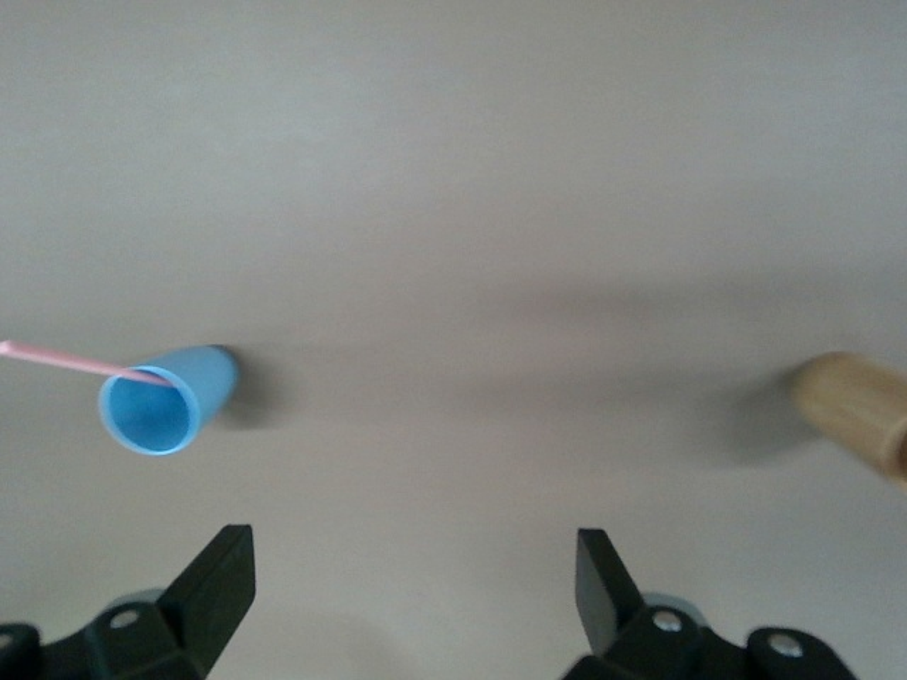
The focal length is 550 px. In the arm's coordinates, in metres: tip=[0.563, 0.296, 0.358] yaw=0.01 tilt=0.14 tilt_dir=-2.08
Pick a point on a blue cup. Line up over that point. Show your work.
Blue cup: at (152, 418)
Spot straight below the gripper: (468, 314)
Offset right in the picture ≈ -0.281 m
Offset up in the picture ≈ -0.082 m
Picture right, in the arm's axes = (cos(yaw), sin(yaw)) = (cos(0.01), sin(0.01)) = (1.000, 0.010)
Picture up, in the arm's axes = (-sin(yaw), cos(yaw)) = (-0.010, 1.000)
Move = offset right × picture right + offset up × picture up = -0.281 × (1.000, 0.010) + (-0.082) × (-0.010, 1.000) = (-0.280, -0.085) m
New position = tip + move = (0.563, 0.296) + (-0.280, -0.085) = (0.283, 0.211) m
Length of the move = √((-0.280)² + (-0.085)²) = 0.293 m
Lined up already (within 0.02 m)? 0.293 ≥ 0.02, so no
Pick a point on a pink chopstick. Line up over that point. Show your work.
Pink chopstick: at (128, 374)
Spot straight below the gripper: (468, 314)
Offset right in the picture ≈ -0.269 m
Offset up in the picture ≈ -0.029 m
Picture right, in the arm's axes = (cos(yaw), sin(yaw)) = (cos(0.01), sin(0.01)) = (1.000, 0.010)
Picture up, in the arm's axes = (-sin(yaw), cos(yaw)) = (-0.010, 1.000)
Move = offset right × picture right + offset up × picture up = -0.269 × (1.000, 0.010) + (-0.029) × (-0.010, 1.000) = (-0.269, -0.032) m
New position = tip + move = (0.563, 0.296) + (-0.269, -0.032) = (0.294, 0.264) m
Length of the move = √((-0.269)² + (-0.032)²) = 0.271 m
Lined up already (within 0.02 m)? 0.271 ≥ 0.02, so no
